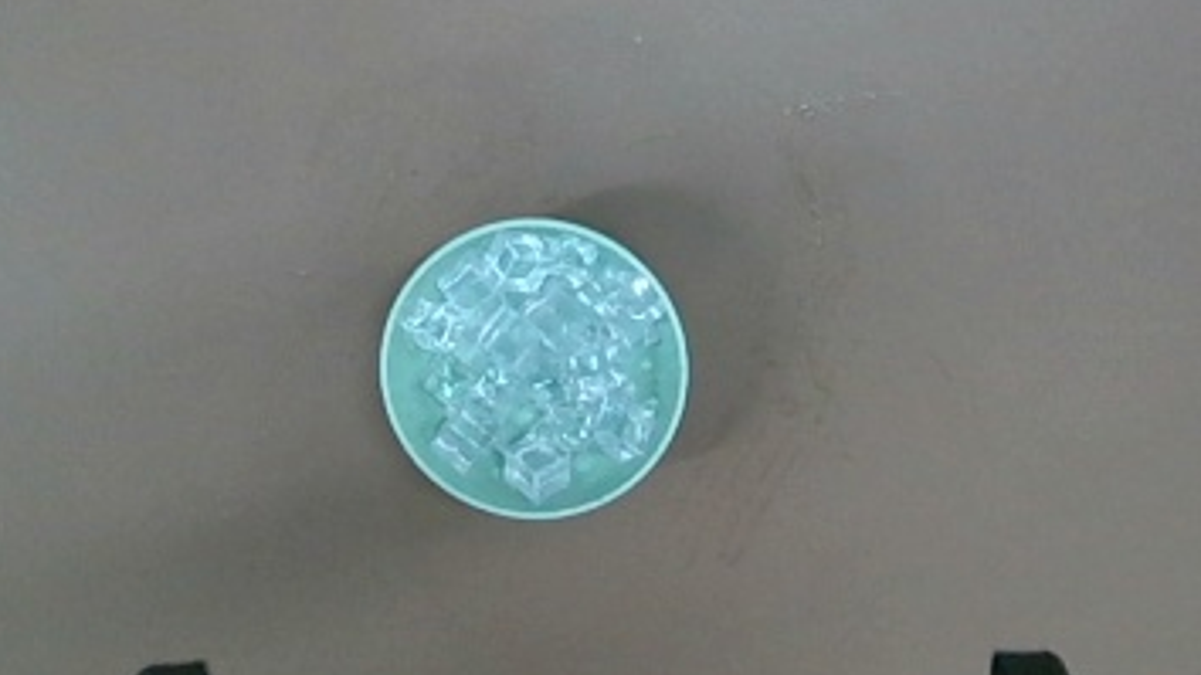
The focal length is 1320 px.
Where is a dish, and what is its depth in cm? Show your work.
Pixel: (541, 368)
Opposite edges: (395, 299), (674, 439)
Span in pixels = √((674 - 395)² + (439 - 299)²) = 312 px
Real span ≈ 13.6 cm
Depth = focal length × real span / span in pixels = 1320 × 13.6 / 312 = 57.5 cm
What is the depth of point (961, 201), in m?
0.61
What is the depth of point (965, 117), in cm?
60.9
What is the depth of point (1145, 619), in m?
0.64
